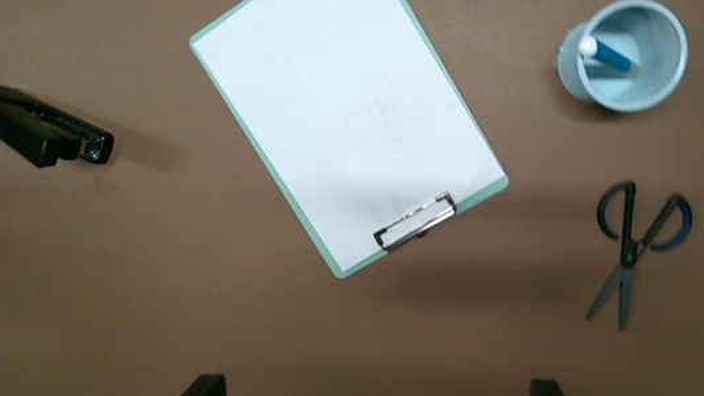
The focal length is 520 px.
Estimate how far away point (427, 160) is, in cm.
55.2
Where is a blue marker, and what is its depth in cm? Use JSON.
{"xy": [592, 48], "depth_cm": 40.9}
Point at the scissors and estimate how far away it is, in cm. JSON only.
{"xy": [634, 248], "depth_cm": 54.8}
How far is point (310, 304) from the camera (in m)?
0.596
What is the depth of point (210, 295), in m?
0.604
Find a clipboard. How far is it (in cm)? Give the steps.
Position in the image: (335, 82)
Edges: (259, 154), (434, 53)
Size in the image = √((434 - 259)² + (154 - 53)²) = 202 px
True size ≈ 21.9 cm
Depth = focal length · true size / size in the image = 520 · 21.9 / 202 = 56.4 cm
